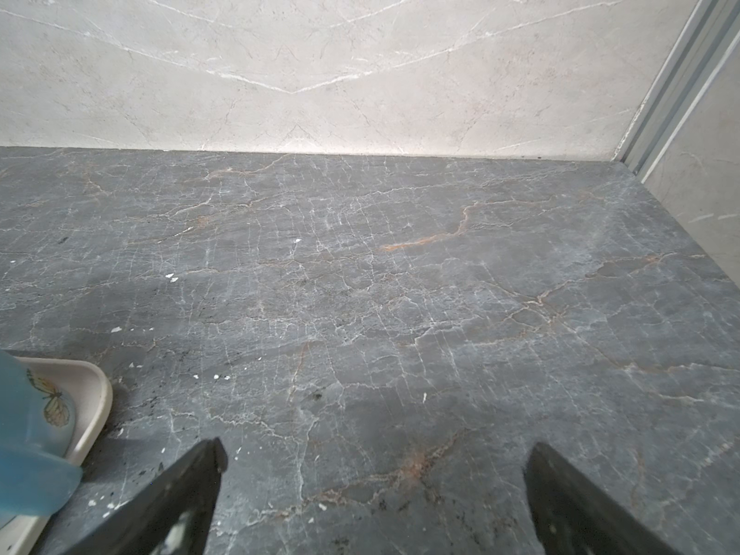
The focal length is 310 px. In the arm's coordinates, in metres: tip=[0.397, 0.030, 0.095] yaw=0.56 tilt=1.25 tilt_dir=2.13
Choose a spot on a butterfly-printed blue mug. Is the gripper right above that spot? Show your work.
Butterfly-printed blue mug: at (12, 415)
Spot straight below the gripper: (369, 516)
Gap right in the image: about -0.171 m
Gap up in the image: about 0.032 m
Image right, in the arm's axes = (cos(yaw), sin(yaw)) = (cos(0.56), sin(0.56)) = (0.847, 0.531)
Image up, in the arm's axes = (-sin(yaw), cos(yaw)) = (-0.531, 0.847)
Move = gap right * image right + gap up * image up = -0.171 * (0.847, 0.531) + 0.032 * (-0.531, 0.847) = (-0.162, -0.064) m
Goal = tip + move = (0.397, 0.030) + (-0.162, -0.064) = (0.235, -0.034) m
Length of the move = sqrt((-0.162)^2 + (-0.064)^2) = 0.174 m
Lined up (within 0.02 m)? 0.174 >= 0.02, so no
